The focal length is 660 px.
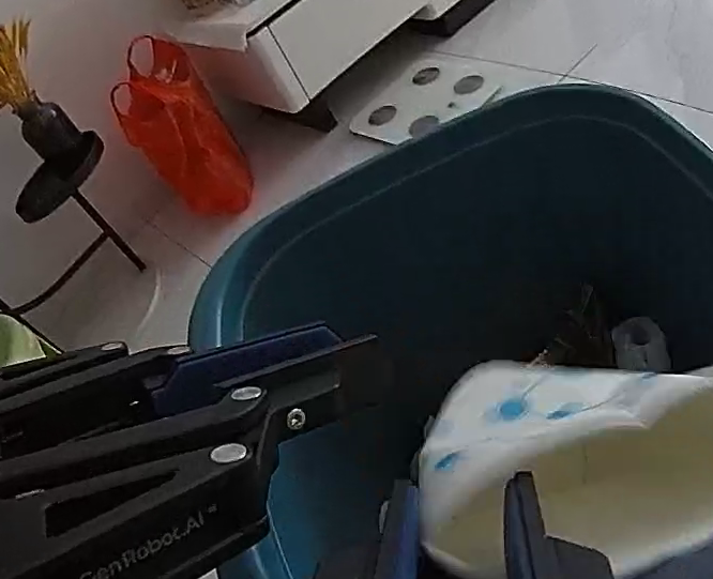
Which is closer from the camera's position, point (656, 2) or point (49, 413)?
point (49, 413)

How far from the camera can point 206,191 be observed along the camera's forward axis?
1.515m

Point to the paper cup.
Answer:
(613, 455)

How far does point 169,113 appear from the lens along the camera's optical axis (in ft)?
4.416

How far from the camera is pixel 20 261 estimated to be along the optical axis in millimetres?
1544

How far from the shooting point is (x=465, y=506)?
0.386ft

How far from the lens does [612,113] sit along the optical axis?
9.41 inches

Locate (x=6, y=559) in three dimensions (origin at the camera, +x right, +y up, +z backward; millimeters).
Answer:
(-55, -39, -84)

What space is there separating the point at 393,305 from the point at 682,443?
19.9 centimetres

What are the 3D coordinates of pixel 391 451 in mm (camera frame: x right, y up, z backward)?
(18, -88, -352)

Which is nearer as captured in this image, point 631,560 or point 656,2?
point 631,560

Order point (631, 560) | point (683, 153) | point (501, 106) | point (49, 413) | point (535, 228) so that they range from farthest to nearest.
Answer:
point (535, 228)
point (501, 106)
point (683, 153)
point (49, 413)
point (631, 560)

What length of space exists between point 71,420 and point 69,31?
155.8 cm

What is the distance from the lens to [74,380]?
16.9 cm

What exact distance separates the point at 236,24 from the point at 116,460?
4.693ft

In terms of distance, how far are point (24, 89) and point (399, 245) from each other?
1.234m

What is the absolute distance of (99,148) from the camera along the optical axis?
137.9cm

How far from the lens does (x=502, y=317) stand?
334 millimetres
